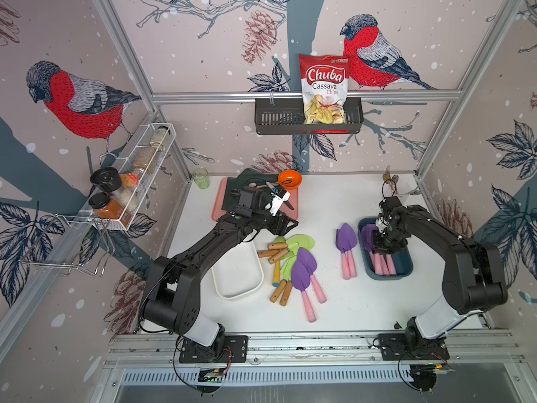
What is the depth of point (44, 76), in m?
0.57
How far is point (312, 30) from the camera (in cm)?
81.4
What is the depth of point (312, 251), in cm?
97.4
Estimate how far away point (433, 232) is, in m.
0.57
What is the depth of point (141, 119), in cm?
93.4
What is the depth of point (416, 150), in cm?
121.2
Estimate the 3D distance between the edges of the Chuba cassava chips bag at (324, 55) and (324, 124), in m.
0.23
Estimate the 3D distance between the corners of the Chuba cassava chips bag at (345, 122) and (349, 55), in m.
0.22
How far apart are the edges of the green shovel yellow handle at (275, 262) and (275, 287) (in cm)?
9.4
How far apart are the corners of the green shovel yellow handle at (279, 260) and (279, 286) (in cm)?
9.6
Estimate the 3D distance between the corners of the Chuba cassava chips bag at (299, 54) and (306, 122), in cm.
22.5
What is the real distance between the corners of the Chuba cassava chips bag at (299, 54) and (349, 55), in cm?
17.4
